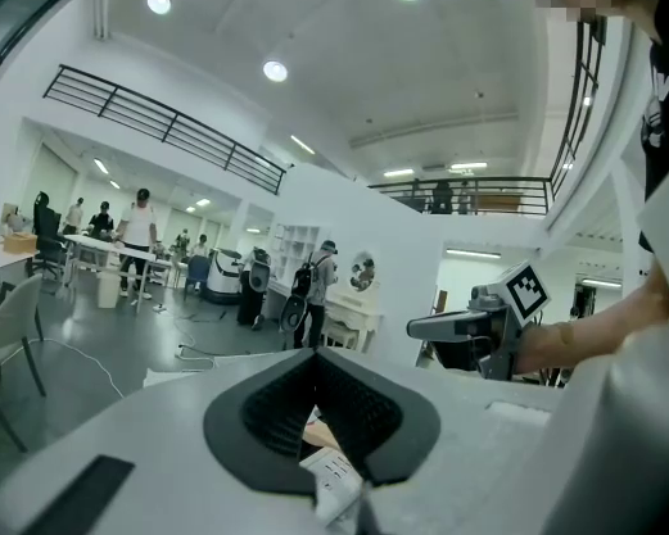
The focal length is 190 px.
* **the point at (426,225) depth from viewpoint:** 251 centimetres.
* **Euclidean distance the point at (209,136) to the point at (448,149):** 684 centimetres.
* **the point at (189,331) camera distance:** 199 centimetres.
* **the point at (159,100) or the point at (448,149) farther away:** The point at (448,149).
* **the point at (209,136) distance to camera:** 327 centimetres.
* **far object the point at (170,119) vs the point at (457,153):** The point at (457,153).
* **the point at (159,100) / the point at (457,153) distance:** 829 centimetres.
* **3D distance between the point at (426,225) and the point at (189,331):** 339 centimetres.
